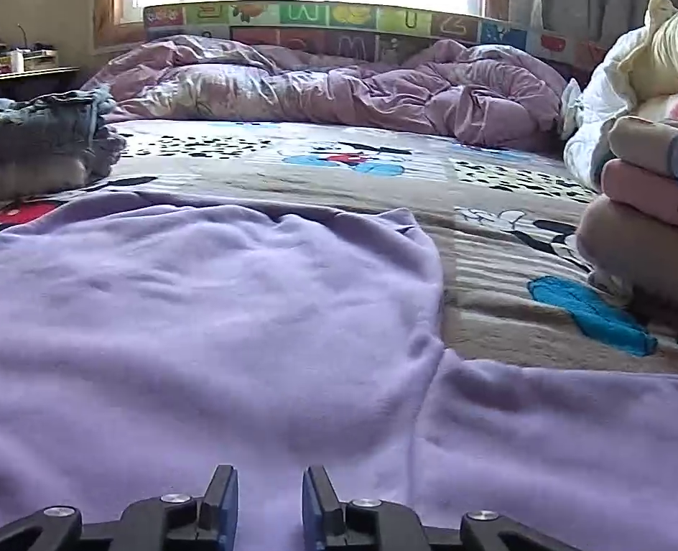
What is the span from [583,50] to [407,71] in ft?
2.150

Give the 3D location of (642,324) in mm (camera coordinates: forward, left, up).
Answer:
(343, -221, -27)

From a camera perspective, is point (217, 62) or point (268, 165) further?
point (217, 62)

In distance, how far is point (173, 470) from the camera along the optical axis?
172 mm

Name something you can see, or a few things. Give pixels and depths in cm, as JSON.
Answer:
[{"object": "lilac sweatshirt", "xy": [132, 327], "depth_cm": 26.0}, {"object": "bed", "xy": [505, 247], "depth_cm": 47.9}, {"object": "crumpled purple duvet", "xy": [335, 82], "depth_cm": 150.3}]

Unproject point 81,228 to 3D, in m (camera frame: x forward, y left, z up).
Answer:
(0.404, 0.209, 0.044)

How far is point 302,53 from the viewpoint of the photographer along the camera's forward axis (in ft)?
5.715

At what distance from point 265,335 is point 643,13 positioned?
6.323 ft

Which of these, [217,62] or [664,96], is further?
[217,62]

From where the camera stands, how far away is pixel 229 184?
60.2 centimetres

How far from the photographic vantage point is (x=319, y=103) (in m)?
1.474

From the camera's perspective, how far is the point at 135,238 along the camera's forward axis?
381 millimetres

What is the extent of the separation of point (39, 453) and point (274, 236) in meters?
0.270

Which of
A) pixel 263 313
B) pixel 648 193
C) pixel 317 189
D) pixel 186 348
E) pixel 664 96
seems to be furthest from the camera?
pixel 664 96

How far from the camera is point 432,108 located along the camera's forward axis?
147.0cm

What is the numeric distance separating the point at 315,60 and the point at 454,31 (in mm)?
485

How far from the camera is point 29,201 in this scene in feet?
1.753

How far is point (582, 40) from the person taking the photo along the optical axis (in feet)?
5.240
